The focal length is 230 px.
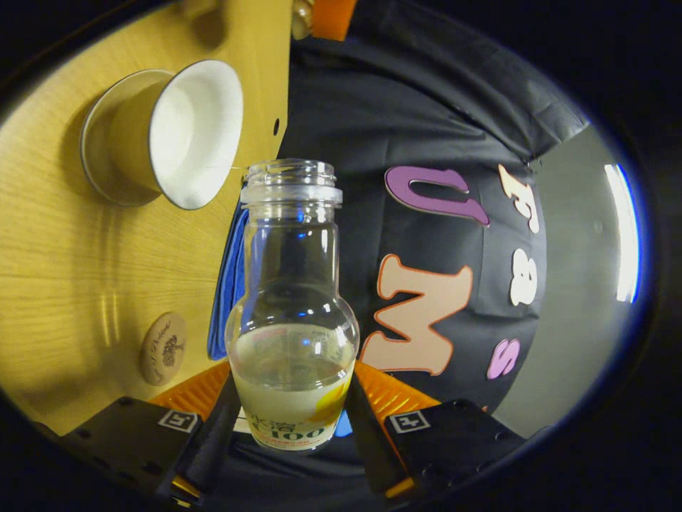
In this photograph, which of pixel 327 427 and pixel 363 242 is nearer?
pixel 327 427

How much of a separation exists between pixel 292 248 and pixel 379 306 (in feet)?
1.69

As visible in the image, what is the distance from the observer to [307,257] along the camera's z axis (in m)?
0.08

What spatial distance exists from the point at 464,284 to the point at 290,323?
0.67 metres

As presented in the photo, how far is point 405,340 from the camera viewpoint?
0.55 m

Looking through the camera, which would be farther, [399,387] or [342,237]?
[342,237]

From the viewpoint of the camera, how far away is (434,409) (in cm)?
6.6

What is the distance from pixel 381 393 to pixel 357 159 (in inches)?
26.42

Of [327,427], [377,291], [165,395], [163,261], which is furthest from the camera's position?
[377,291]

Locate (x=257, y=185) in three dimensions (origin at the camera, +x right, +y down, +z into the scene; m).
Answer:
(-0.029, -0.030, 0.075)

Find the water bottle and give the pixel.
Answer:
(292, 306)

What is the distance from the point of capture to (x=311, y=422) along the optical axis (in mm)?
76

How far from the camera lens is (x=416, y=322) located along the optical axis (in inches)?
22.20

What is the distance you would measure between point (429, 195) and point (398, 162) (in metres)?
0.15

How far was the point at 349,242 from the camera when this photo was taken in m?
0.58

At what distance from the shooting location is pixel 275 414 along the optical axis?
2.77 inches

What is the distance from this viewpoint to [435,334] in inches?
22.32

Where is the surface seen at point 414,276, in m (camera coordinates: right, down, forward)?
(0.200, 0.059, 0.587)
